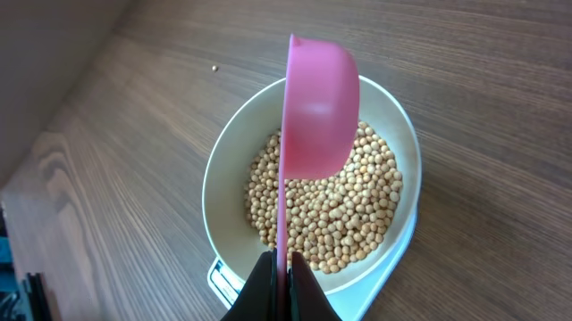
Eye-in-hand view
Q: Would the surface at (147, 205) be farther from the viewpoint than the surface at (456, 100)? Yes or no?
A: Yes
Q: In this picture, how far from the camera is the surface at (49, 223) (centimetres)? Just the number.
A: 56.0
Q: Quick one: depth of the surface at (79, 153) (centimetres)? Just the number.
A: 59.9
